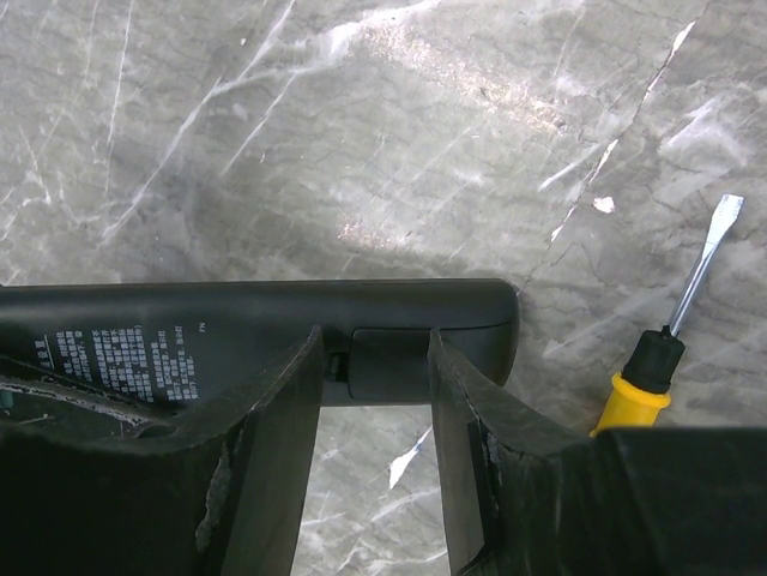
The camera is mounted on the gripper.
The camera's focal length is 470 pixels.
hmm, the screwdriver... left of my hand or right?
Answer: Right
